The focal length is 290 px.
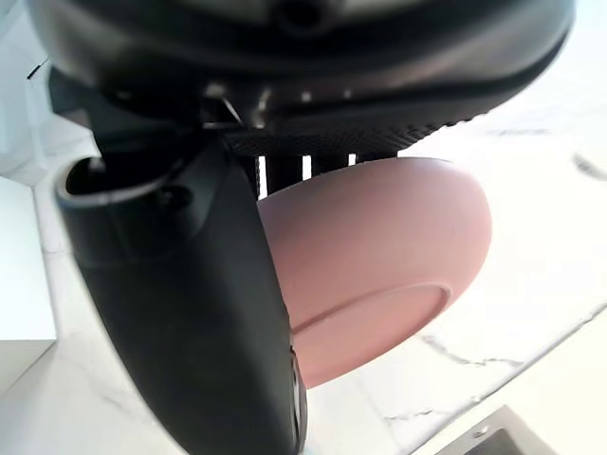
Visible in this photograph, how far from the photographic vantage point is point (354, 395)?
551mm

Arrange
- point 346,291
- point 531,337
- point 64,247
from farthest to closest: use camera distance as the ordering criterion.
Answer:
point 64,247, point 531,337, point 346,291

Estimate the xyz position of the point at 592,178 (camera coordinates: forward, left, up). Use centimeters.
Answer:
(49.8, -50.8, 9.7)

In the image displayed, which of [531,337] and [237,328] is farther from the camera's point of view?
[531,337]

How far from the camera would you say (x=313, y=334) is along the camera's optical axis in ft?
0.422

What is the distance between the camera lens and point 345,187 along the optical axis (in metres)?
0.086

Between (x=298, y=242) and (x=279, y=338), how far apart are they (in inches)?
1.13

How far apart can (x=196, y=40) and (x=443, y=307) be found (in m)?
0.148

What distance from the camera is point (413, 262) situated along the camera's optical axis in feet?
0.330

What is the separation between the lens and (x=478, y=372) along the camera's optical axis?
0.486m

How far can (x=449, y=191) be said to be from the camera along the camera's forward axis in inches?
4.05

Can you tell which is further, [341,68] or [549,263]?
[549,263]

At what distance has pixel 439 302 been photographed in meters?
0.137

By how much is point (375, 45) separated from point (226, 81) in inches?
0.97

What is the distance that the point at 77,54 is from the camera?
0.045 metres

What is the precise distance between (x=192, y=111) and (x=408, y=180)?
0.224 ft

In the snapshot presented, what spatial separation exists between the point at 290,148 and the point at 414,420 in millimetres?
583

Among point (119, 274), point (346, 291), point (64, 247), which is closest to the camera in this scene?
point (119, 274)

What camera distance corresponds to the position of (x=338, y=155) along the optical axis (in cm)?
9.1

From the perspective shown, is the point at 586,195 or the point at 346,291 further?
the point at 586,195

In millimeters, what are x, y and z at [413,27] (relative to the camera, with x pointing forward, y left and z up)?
(44, -17, 32)

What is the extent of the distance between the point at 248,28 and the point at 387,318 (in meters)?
0.135

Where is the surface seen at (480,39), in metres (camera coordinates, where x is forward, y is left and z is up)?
(0.049, -0.030, 0.033)
